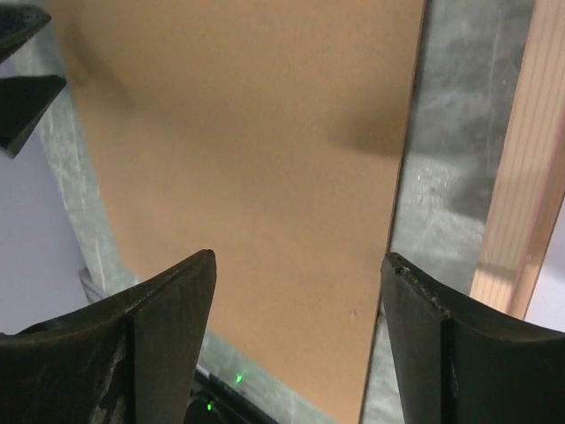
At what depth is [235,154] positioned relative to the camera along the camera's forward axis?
0.238 metres

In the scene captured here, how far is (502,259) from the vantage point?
5.55 inches

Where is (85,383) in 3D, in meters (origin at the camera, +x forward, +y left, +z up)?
(0.068, 0.033, -0.029)

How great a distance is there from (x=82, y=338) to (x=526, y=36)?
146mm

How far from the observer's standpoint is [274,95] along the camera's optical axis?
0.652 ft

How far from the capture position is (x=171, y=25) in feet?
0.752

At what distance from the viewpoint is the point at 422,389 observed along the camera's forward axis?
92mm

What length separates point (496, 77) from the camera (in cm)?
12.8

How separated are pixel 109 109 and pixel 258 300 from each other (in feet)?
0.640

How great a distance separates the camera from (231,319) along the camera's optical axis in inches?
12.98

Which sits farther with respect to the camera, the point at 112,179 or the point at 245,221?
the point at 112,179

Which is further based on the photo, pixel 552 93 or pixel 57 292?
pixel 57 292

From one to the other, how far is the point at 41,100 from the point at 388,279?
338mm

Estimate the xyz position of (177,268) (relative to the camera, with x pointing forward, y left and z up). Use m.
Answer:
(0.123, 0.033, -0.017)

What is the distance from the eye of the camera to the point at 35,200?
0.494 meters

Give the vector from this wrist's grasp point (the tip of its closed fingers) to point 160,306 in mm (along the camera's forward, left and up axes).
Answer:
(-51, 37, -6)

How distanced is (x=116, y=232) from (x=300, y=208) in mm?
278

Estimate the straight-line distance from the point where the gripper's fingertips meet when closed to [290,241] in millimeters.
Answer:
88

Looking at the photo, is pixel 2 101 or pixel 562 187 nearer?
pixel 562 187

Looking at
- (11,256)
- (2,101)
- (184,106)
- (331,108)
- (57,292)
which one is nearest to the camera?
(331,108)

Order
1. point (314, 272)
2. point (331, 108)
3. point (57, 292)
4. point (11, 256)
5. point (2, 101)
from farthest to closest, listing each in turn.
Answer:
point (57, 292)
point (11, 256)
point (2, 101)
point (314, 272)
point (331, 108)

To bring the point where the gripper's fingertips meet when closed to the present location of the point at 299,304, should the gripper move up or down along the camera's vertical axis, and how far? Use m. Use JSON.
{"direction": "down", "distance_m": 0.044}

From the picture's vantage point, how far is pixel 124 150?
0.333 m

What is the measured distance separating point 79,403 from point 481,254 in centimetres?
13.8

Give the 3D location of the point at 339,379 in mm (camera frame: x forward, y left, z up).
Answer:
(261, -39, -115)

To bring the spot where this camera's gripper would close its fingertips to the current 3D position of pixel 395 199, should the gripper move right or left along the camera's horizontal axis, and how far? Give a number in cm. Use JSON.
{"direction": "right", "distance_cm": 4.6}
